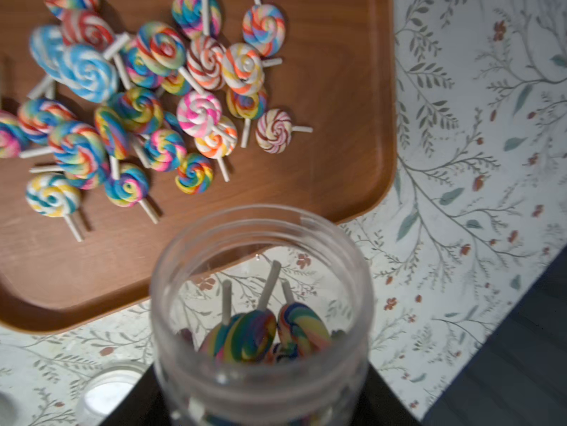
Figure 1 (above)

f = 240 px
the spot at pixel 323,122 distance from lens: 0.181 m
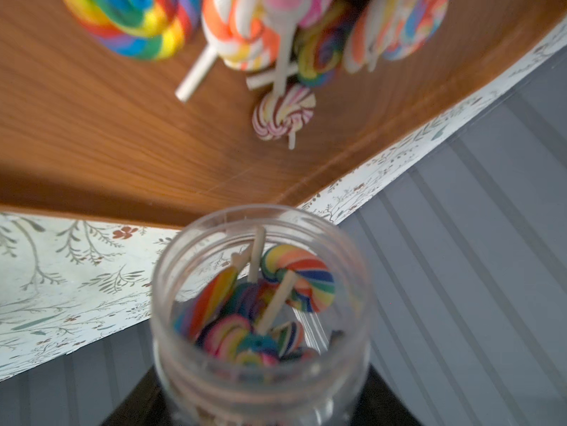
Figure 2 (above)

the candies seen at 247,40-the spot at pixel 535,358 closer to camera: The candies seen at 247,40
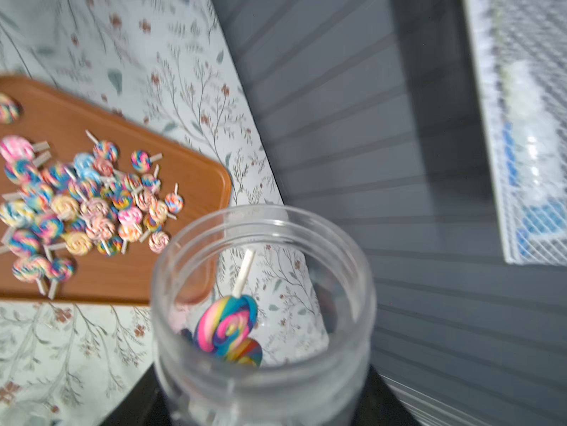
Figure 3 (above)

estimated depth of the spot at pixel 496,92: 0.205 m
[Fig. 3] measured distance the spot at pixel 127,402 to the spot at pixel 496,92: 0.290 m
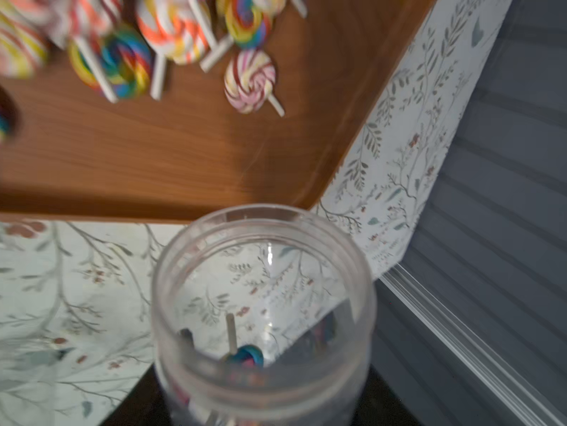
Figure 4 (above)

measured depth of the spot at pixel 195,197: 0.144 m
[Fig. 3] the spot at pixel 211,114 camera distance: 0.400 m
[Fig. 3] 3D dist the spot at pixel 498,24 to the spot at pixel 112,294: 0.452 m
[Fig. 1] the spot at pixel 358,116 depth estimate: 0.189 m
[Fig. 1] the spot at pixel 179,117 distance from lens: 0.140 m
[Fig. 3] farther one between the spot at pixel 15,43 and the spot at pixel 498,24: The spot at pixel 15,43
